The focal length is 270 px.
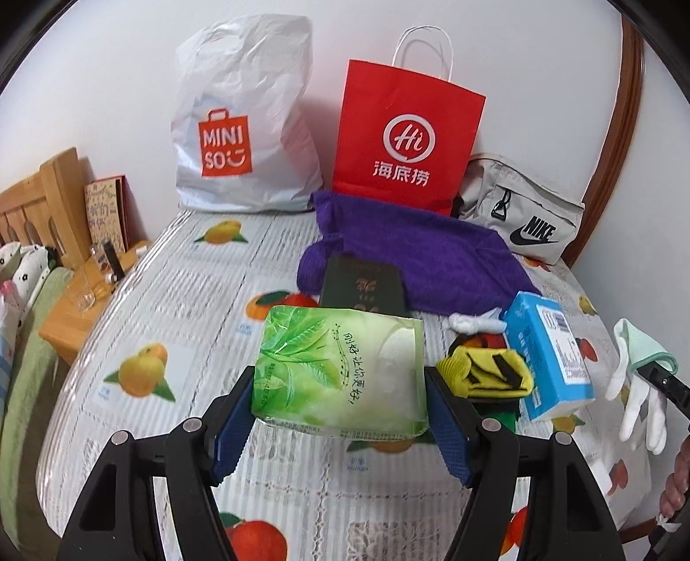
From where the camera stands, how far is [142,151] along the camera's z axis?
0.467 metres

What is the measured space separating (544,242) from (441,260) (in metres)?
0.296

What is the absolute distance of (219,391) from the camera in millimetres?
209

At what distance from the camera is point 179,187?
0.398 m

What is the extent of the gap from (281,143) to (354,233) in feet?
0.588

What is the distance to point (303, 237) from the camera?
401 mm

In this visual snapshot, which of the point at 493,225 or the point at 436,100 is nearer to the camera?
the point at 436,100

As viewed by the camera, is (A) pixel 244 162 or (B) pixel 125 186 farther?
(B) pixel 125 186

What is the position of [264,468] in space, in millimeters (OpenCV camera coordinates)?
(-63, 146, 167)

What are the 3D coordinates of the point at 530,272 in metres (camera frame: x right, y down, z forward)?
(0.386, -0.023, 0.467)

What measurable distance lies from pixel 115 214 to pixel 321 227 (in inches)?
23.81

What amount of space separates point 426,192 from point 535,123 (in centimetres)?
37.8

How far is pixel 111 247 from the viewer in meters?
0.444

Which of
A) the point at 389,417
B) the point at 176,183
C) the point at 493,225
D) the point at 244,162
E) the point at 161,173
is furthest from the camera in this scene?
the point at 161,173

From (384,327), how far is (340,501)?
0.156m

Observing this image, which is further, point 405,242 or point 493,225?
point 493,225

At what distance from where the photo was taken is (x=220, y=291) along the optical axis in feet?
0.971

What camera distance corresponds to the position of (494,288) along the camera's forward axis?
380 millimetres

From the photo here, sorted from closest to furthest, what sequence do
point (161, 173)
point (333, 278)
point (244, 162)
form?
point (333, 278), point (244, 162), point (161, 173)

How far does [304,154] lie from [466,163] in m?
0.277

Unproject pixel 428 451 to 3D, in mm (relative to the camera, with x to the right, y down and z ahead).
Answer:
(76, 150, 197)

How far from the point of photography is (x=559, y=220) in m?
0.451

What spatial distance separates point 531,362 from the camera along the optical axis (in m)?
0.251
